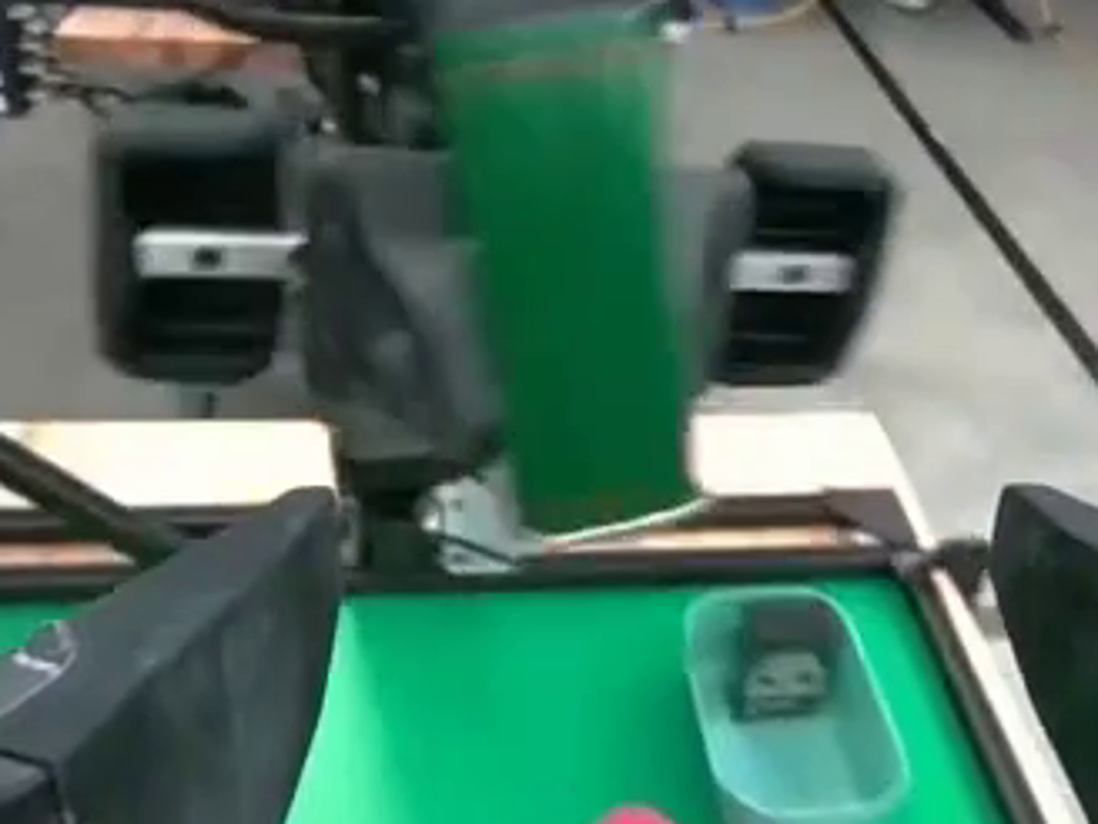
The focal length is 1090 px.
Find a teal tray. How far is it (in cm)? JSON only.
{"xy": [798, 735], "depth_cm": 68.2}
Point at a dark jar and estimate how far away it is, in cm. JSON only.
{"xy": [781, 664], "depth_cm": 66.1}
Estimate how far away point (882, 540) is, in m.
0.81
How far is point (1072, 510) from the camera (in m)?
0.10
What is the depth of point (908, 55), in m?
4.28
